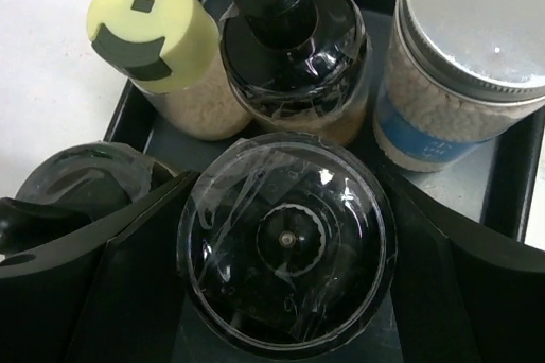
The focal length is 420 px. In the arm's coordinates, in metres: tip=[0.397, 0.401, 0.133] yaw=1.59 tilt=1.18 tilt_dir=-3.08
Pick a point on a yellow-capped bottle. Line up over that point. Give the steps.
Yellow-capped bottle: at (157, 41)
Going straight down, the gripper lands at: (288, 178)
Gap right in the image: about -0.051 m
Gap up in the image: about 0.055 m
Image right, in the arm's axes = (cos(yaw), sin(yaw)) = (cos(1.59), sin(1.59)) = (-0.019, 1.000)
Image up, in the arm's axes = (-sin(yaw), cos(yaw)) = (-1.000, -0.019)
Move = gap right * image right + gap up * image up = -0.051 * (-0.019, 1.000) + 0.055 * (-1.000, -0.019) = (-0.054, -0.052) m
New position = tip + move = (0.397, 0.401) + (-0.054, -0.052) = (0.343, 0.349) m
Distance to move = sqrt((-0.054)^2 + (-0.052)^2) = 0.075 m
Lined up before moving (within 0.02 m)? 0.075 >= 0.02, so no
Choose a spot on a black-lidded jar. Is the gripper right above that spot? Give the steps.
Black-lidded jar: at (284, 249)
Going straight down, the gripper lands at: (288, 178)
Gap right in the image: about 0.004 m
Gap up in the image: about -0.025 m
Image right, in the arm's axes = (cos(yaw), sin(yaw)) = (cos(1.59), sin(1.59)) = (-0.019, 1.000)
Image up, in the arm's axes = (-sin(yaw), cos(yaw)) = (-1.000, -0.019)
Move = gap right * image right + gap up * image up = 0.004 * (-0.019, 1.000) + (-0.025) * (-1.000, -0.019) = (0.025, 0.004) m
New position = tip + move = (0.397, 0.401) + (0.025, 0.004) = (0.422, 0.405) m
Distance to move = sqrt(0.025^2 + 0.004^2) = 0.025 m
Lined up (within 0.02 m)? 0.025 >= 0.02, so no
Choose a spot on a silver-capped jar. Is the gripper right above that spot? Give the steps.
Silver-capped jar: at (491, 26)
Going straight down, the gripper lands at: (288, 178)
Gap right in the image: about 0.061 m
Gap up in the image: about 0.029 m
Image right, in the arm's axes = (cos(yaw), sin(yaw)) = (cos(1.59), sin(1.59)) = (-0.019, 1.000)
Image up, in the arm's axes = (-sin(yaw), cos(yaw)) = (-1.000, -0.019)
Move = gap right * image right + gap up * image up = 0.061 * (-0.019, 1.000) + 0.029 * (-1.000, -0.019) = (-0.030, 0.060) m
New position = tip + move = (0.397, 0.401) + (-0.030, 0.060) = (0.367, 0.461) m
Distance to move = sqrt((-0.030)^2 + 0.060^2) = 0.067 m
Lined up (within 0.02 m)? 0.067 >= 0.02, so no
